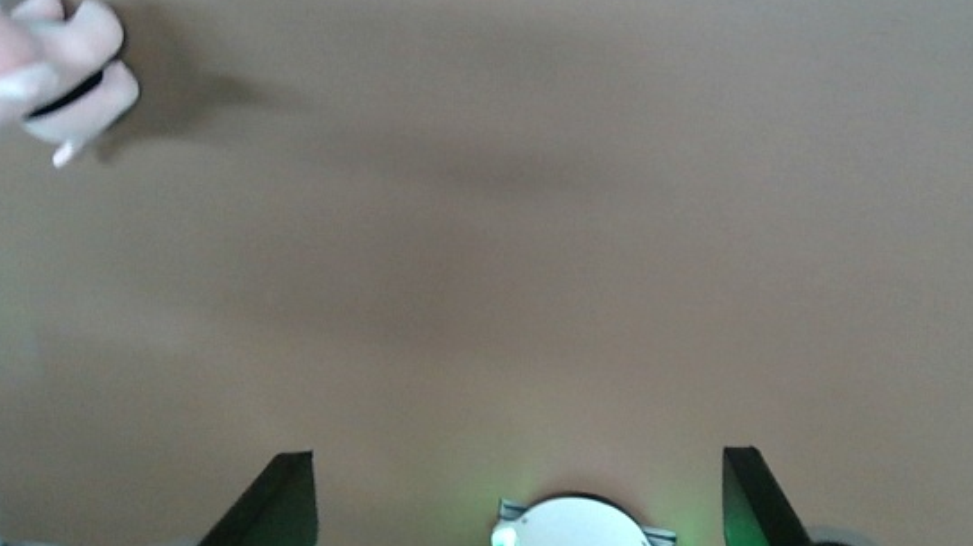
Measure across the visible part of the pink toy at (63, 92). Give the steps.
Real size ~ 13.6 cm
Endpoints: (63, 8), (63, 165)
Apparent size = 165 - 8 = 157 px
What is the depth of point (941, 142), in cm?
53.4
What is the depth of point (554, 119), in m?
0.57
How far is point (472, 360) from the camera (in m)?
0.66
